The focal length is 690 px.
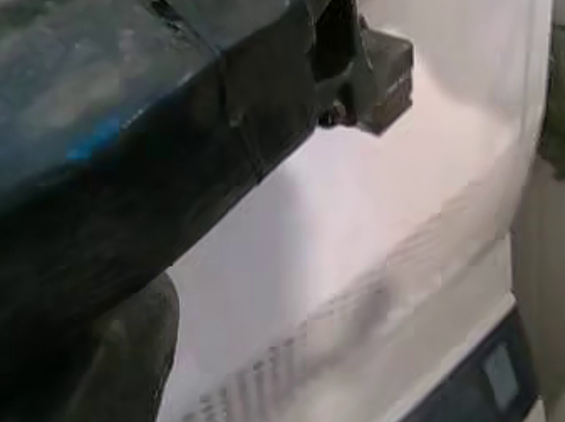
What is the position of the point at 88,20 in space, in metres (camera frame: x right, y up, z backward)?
(-0.017, 0.017, -0.063)

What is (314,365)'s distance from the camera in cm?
29.5

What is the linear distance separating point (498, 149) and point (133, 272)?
289 millimetres

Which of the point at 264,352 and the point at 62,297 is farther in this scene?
the point at 264,352

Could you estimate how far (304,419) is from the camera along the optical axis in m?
0.313

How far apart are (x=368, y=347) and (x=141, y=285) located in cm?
26.0

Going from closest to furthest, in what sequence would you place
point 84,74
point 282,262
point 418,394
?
point 84,74
point 282,262
point 418,394

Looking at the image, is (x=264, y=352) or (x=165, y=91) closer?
(x=165, y=91)

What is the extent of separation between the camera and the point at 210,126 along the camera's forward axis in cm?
6.8

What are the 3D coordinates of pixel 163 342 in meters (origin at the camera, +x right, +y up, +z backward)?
(-0.015, -0.017, -0.088)

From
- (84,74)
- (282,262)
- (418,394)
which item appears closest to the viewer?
(84,74)

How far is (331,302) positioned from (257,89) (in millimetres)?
211

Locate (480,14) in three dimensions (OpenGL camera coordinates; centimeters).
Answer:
(8.2, 8.2, -27.8)

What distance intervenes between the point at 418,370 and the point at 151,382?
0.307 m

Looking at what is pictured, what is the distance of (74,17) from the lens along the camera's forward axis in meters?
0.063

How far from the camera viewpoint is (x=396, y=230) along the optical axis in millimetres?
289

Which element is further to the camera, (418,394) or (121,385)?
(418,394)

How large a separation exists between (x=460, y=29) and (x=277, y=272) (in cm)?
12.2

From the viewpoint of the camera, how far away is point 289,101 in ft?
0.256

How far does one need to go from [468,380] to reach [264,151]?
359 millimetres

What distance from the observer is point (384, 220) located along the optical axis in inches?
10.98

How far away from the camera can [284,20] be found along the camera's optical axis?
7.1cm

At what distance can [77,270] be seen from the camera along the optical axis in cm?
6.6
